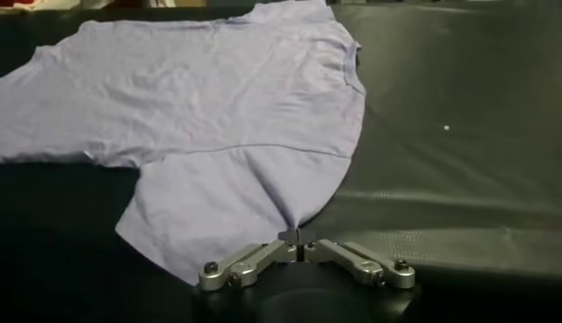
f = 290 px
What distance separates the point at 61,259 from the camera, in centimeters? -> Around 23.4 centimeters.
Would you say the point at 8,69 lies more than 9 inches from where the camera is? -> Yes.
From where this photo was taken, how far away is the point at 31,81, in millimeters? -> Around 422 millimeters.
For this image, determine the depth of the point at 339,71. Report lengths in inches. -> Around 14.7 inches.
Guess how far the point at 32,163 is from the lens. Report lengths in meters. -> Around 0.310 meters.
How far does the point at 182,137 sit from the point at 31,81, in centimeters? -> Around 30.0 centimeters.
